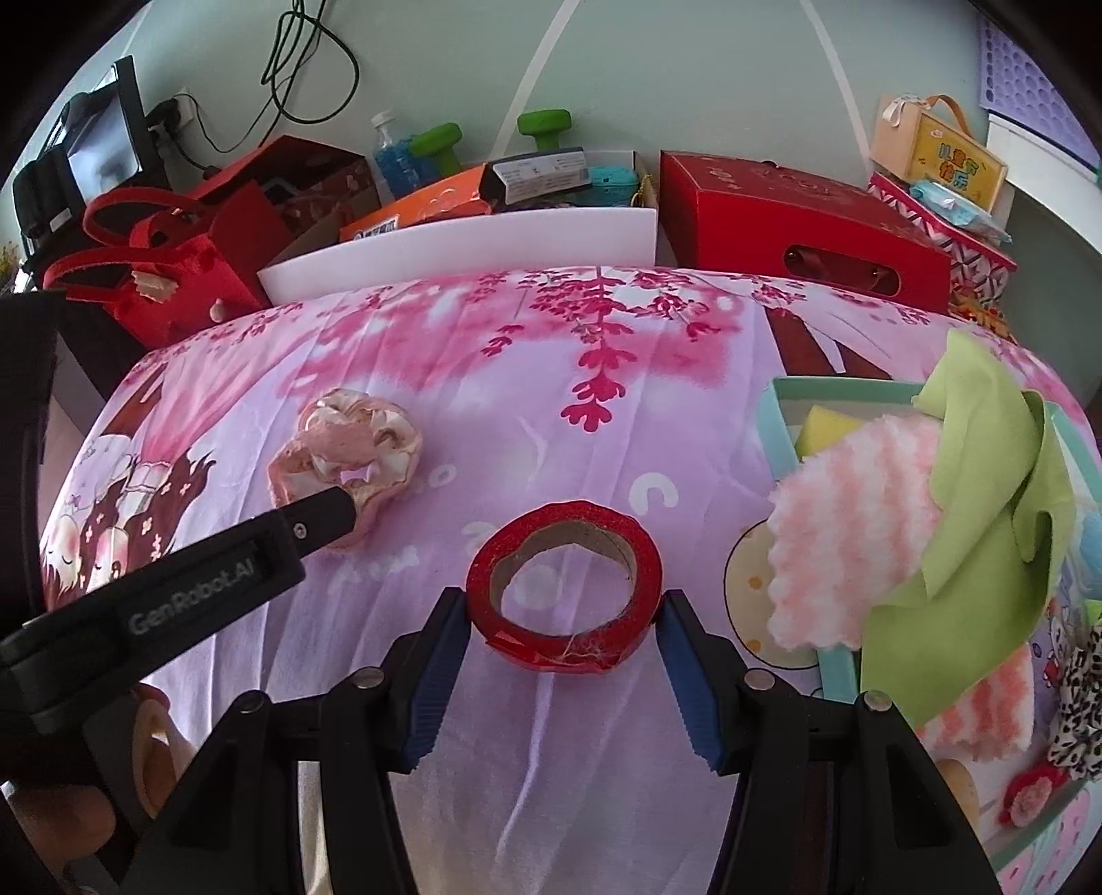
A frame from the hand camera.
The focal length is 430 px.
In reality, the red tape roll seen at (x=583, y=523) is 0.056 m wide.
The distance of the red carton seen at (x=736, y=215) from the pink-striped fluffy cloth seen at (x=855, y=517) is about 0.336 m.
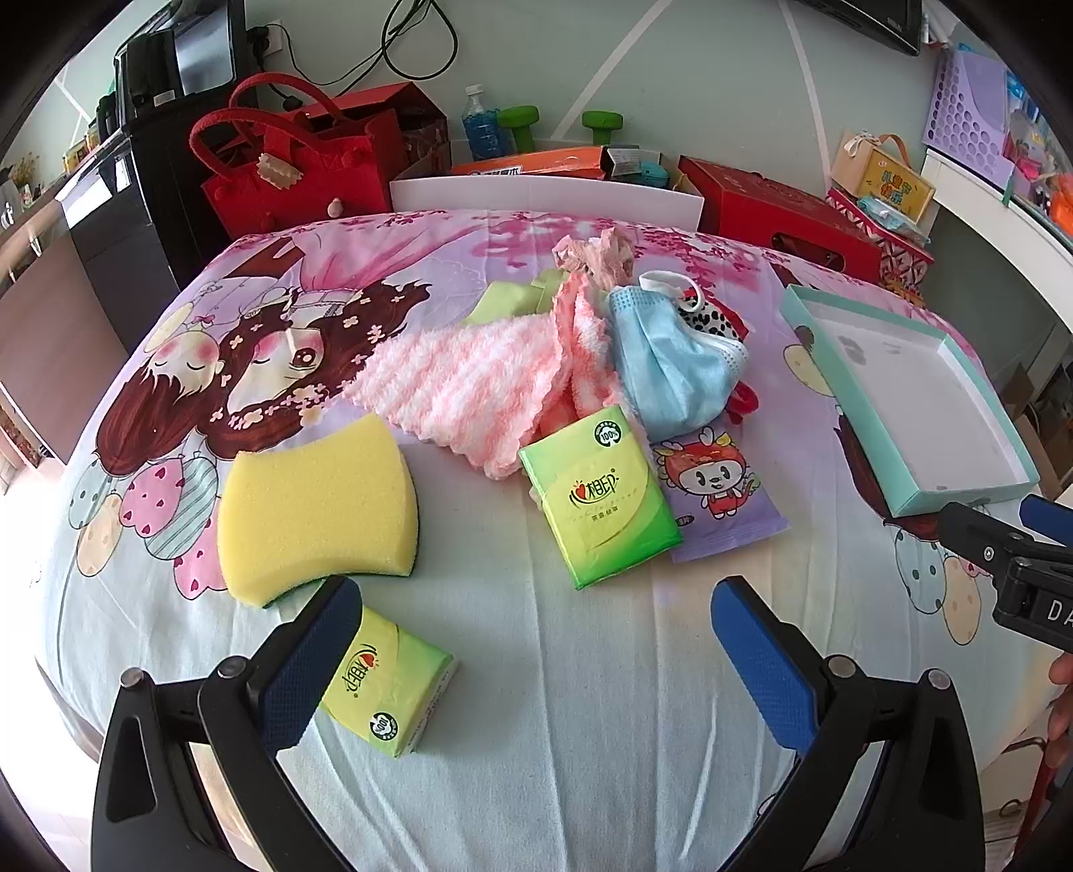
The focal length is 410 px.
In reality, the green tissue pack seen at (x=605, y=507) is 0.046 m wide.
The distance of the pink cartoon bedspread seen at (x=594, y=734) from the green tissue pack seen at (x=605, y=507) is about 0.093 m.
